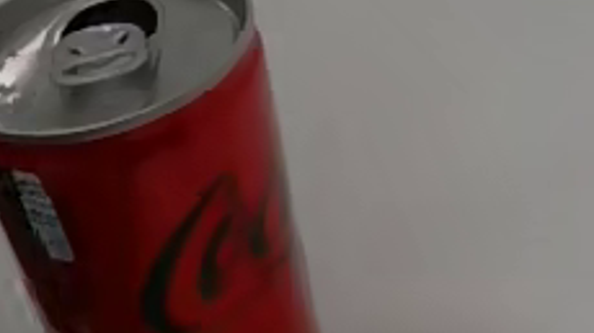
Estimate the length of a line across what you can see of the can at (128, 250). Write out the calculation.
Real size ≈ 4.7 cm
Edge pixels: (27, 284), (287, 198)
Apparent size = sqrt((287 - 27)^2 + (284 - 198)^2) = 274 px
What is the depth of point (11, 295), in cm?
27.3
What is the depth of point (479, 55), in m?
0.310
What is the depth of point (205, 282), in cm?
16.6
